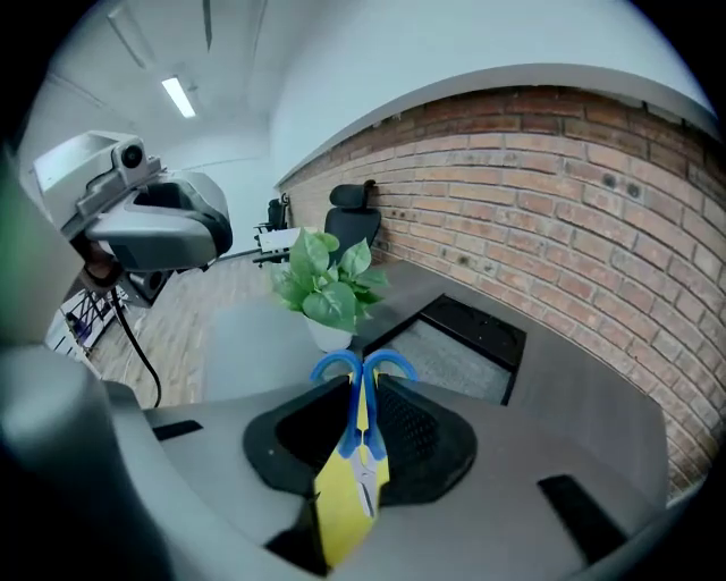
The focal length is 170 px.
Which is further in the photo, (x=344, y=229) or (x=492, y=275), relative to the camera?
(x=344, y=229)

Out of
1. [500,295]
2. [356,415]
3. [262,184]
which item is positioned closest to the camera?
[356,415]

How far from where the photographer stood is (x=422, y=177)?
0.609 metres

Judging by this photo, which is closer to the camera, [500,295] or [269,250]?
[500,295]

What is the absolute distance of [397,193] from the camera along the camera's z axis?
0.745 metres

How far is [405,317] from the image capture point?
1.447ft

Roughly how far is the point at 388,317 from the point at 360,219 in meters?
0.611

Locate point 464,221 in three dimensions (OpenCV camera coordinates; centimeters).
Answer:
(34.9, -24.1, 53.3)

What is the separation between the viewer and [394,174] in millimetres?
721

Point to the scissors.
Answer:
[359,414]

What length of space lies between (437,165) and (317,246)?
61.7 centimetres

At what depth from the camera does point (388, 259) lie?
934 millimetres

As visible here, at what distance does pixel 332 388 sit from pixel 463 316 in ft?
1.026

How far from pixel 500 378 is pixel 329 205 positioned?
60.31 inches

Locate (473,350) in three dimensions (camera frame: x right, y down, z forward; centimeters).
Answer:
(18.4, 10.2, 25.5)

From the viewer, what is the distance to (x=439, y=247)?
2.136 feet

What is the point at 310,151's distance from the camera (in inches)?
43.49

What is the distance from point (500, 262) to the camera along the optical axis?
466 millimetres
